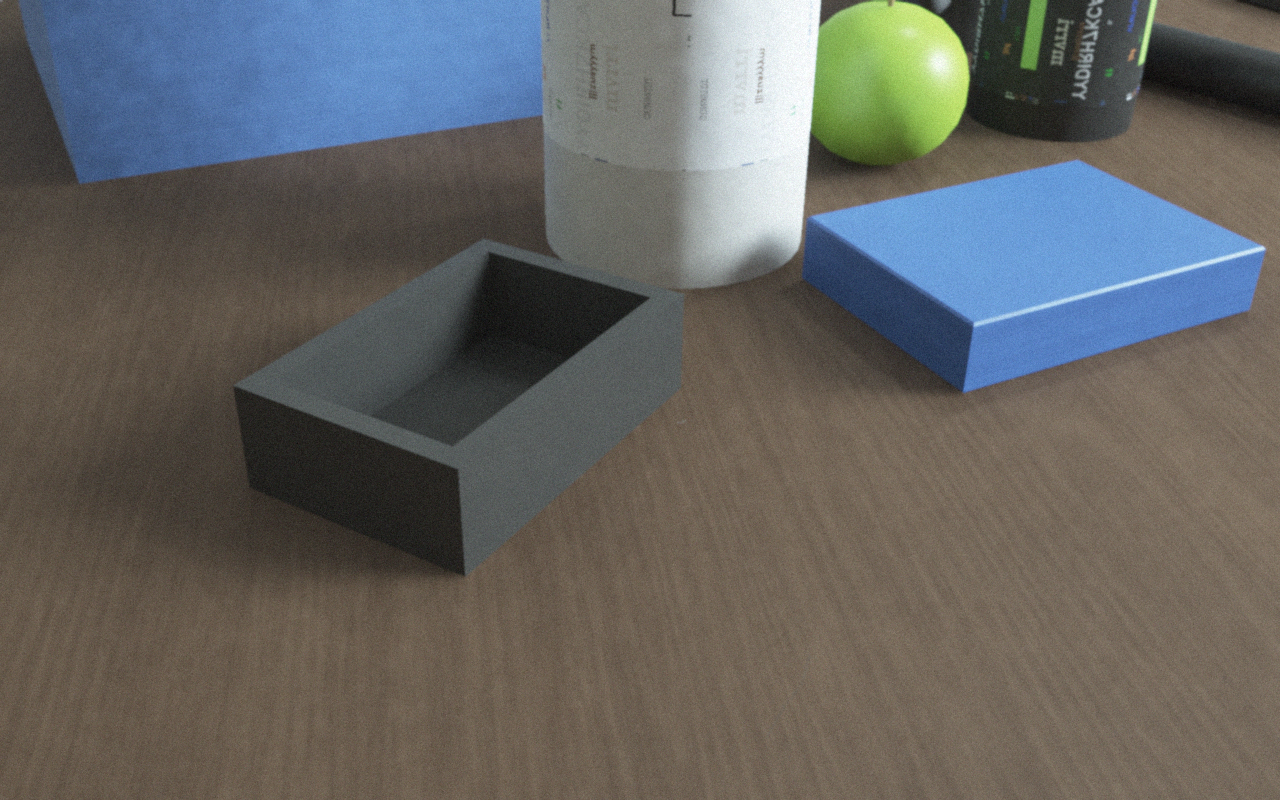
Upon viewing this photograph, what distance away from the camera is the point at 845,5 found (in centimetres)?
73.0

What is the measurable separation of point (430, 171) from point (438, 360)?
6.22 inches

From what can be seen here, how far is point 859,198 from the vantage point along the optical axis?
50.4cm

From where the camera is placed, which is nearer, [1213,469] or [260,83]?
[1213,469]

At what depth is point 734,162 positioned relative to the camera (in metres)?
0.42

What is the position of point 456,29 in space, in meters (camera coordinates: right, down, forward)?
(-0.073, -0.147, 0.542)

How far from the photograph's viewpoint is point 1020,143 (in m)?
0.56

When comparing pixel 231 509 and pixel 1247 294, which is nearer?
pixel 231 509

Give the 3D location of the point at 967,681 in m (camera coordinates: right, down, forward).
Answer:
(0.068, 0.058, 0.284)

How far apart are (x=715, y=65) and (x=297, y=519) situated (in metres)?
0.18

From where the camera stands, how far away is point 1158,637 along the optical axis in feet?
0.97

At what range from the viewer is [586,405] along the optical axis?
339 millimetres

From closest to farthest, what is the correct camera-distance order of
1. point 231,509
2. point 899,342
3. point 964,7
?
point 231,509, point 899,342, point 964,7

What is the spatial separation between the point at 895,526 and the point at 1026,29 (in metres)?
0.29

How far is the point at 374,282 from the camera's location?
43.9 centimetres

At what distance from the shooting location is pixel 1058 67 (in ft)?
1.78

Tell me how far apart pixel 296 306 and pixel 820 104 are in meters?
0.21

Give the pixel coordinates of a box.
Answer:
(1027, 271)
